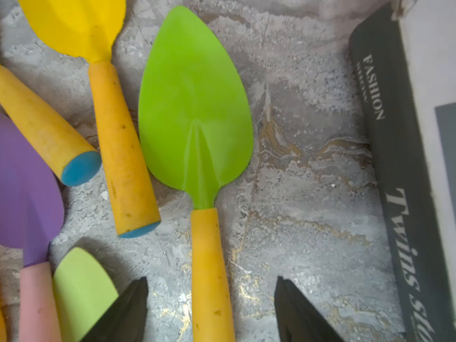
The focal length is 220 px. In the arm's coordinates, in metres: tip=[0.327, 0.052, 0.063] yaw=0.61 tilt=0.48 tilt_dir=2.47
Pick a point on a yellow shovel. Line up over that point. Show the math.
Yellow shovel: at (118, 161)
Going straight down, the gripper lands at: (224, 253)
Error right in the image ≈ -0.062 m
Error up in the image ≈ 0.052 m
Image right, in the arm's axes = (cos(yaw), sin(yaw)) = (cos(0.61), sin(0.61)) = (0.820, 0.573)
Image up, in the arm's axes = (-sin(yaw), cos(yaw)) = (-0.573, 0.820)
Move = error right × image right + error up × image up = -0.062 × (0.820, 0.573) + 0.052 × (-0.573, 0.820) = (-0.081, 0.007) m
Target = tip + move = (0.327, 0.052) + (-0.081, 0.007) = (0.246, 0.059) m
Distance to move = √((-0.081)² + 0.007²) = 0.081 m
Lined up to begin with (within 0.02 m)? 0.081 ≥ 0.02, so no
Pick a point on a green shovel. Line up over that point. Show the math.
Green shovel: at (195, 107)
Going straight down, the gripper lands at: (224, 253)
Error right in the image ≈ -0.019 m
Error up in the image ≈ 0.084 m
Image right, in the arm's axes = (cos(yaw), sin(yaw)) = (cos(0.61), sin(0.61)) = (0.820, 0.573)
Image up, in the arm's axes = (-sin(yaw), cos(yaw)) = (-0.573, 0.820)
Move = error right × image right + error up × image up = -0.019 × (0.820, 0.573) + 0.084 × (-0.573, 0.820) = (-0.064, 0.058) m
Target = tip + move = (0.327, 0.052) + (-0.064, 0.058) = (0.263, 0.110) m
Distance to move = √((-0.064)² + 0.058²) = 0.086 m
Lined up to begin with (within 0.02 m)? 0.086 ≥ 0.02, so no
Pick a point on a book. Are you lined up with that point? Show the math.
Book: at (389, 113)
Going straight down, the gripper lands at: (224, 253)
Error right in the image ≈ 0.080 m
Error up in the image ≈ 0.075 m
Image right, in the arm's axes = (cos(yaw), sin(yaw)) = (cos(0.61), sin(0.61)) = (0.820, 0.573)
Image up, in the arm's axes = (-sin(yaw), cos(yaw)) = (-0.573, 0.820)
Move = error right × image right + error up × image up = 0.080 × (0.820, 0.573) + 0.075 × (-0.573, 0.820) = (0.023, 0.107) m
Target = tip + move = (0.327, 0.052) + (0.023, 0.107) = (0.350, 0.159) m
Distance to move = √(0.023² + 0.107²) = 0.109 m
Lined up (within 0.02 m)? 0.109 ≥ 0.02, so no
